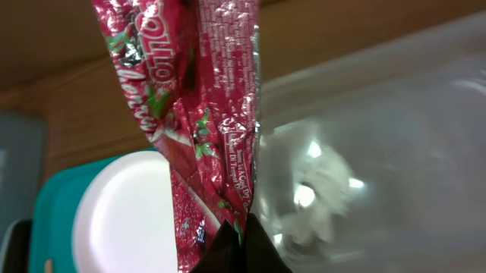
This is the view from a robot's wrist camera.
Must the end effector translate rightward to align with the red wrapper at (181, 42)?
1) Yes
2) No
2
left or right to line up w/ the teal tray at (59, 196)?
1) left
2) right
1
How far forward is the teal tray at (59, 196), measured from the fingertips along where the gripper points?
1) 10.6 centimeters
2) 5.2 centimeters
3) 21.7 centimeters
3
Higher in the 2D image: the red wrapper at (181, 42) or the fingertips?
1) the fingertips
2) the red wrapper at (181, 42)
2
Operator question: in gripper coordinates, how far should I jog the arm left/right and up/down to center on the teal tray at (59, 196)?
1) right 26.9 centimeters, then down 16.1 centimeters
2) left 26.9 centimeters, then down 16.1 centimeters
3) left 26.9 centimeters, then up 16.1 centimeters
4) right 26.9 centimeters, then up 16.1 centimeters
2
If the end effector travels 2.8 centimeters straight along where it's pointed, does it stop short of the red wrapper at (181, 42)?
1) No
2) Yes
1
